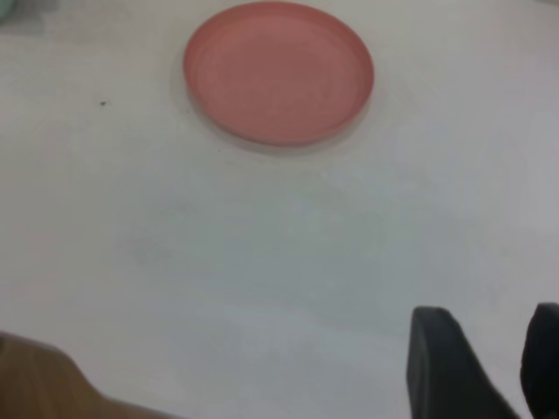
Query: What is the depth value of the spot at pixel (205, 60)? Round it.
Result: about 0.58 m
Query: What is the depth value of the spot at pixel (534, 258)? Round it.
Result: about 0.49 m
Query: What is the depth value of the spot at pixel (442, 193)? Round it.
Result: about 0.52 m
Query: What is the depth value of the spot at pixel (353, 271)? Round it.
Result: about 0.47 m
